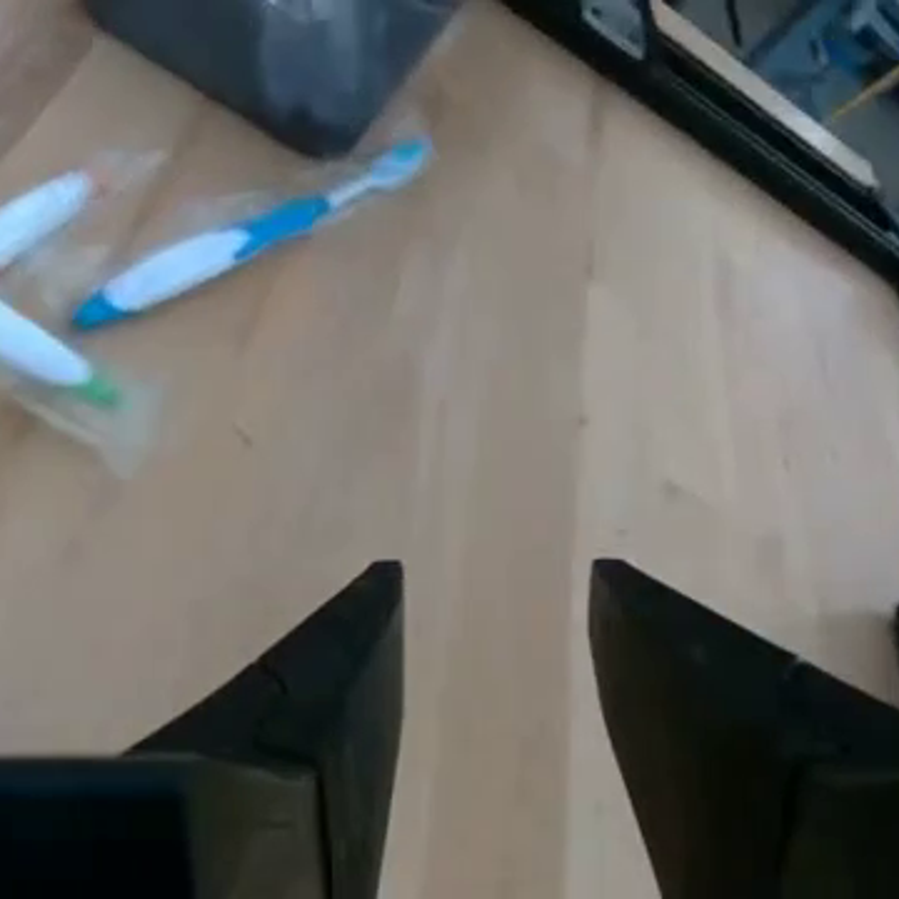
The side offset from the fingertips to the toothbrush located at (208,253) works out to 8 centimeters left.
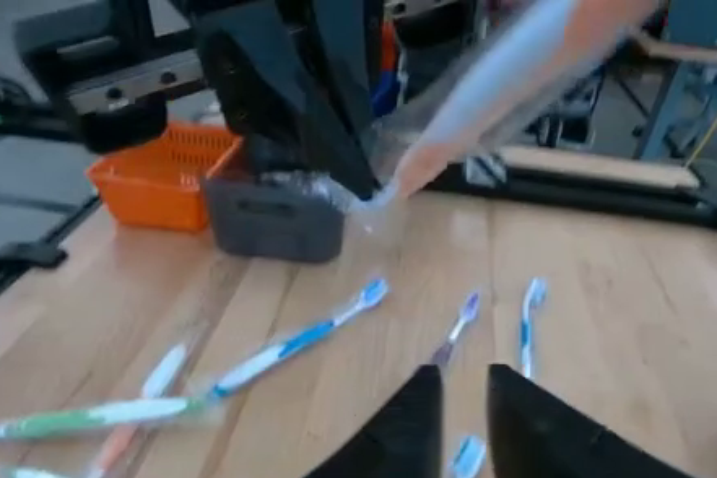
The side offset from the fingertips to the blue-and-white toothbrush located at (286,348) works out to 11 centimeters left.
